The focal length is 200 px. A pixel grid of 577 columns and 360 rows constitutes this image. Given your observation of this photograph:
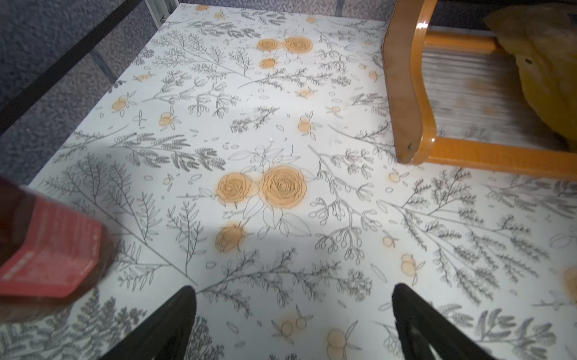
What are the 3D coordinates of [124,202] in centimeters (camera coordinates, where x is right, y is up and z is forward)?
(-13.3, -1.7, 16.1)

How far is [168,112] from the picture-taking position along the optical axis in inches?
8.18

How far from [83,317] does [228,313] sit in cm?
8.8

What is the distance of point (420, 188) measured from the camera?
0.563ft

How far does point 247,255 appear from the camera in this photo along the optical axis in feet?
0.471

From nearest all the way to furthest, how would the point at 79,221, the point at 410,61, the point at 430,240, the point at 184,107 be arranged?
1. the point at 79,221
2. the point at 430,240
3. the point at 410,61
4. the point at 184,107

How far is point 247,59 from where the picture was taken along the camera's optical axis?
0.254 m

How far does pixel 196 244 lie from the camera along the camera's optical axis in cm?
14.6

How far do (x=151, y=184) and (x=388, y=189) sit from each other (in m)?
0.198

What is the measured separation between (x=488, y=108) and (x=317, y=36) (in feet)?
0.724

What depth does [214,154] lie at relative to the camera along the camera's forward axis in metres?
0.184

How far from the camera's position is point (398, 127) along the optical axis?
19.0cm

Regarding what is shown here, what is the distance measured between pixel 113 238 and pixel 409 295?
189mm

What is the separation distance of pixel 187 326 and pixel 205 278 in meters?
0.056

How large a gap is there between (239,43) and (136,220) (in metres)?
0.237

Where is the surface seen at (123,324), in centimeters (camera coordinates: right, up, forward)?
(-10.2, -8.3, 12.3)

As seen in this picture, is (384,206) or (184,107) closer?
(384,206)

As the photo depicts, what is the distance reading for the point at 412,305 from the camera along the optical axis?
7.6 centimetres

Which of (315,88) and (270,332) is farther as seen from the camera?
(315,88)

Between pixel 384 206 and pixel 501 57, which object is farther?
pixel 501 57

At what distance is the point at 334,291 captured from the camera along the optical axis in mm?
134

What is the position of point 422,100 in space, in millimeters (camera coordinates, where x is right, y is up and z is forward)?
(105, 59, 163)

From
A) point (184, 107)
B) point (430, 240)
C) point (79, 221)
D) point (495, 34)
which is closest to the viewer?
point (79, 221)
